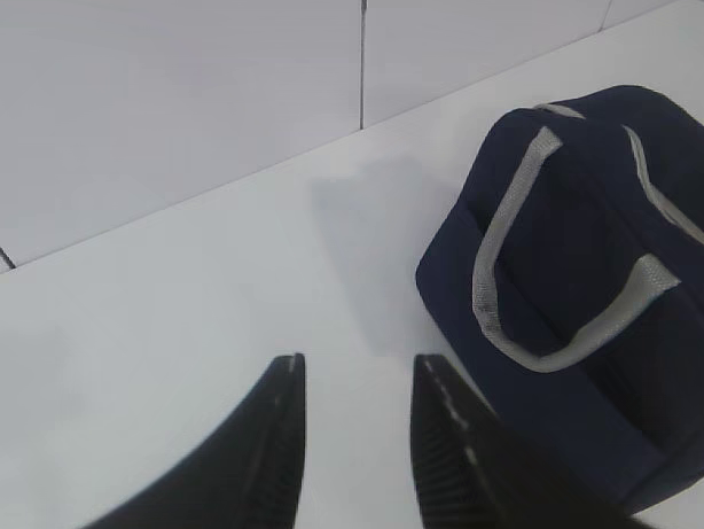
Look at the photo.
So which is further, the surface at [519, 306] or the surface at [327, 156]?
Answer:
the surface at [327, 156]
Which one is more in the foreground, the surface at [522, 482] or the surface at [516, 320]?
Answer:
the surface at [522, 482]
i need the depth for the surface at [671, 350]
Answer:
roughly 276 mm
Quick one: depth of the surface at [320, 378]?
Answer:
roughly 480 mm
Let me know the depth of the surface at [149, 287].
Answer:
roughly 531 mm
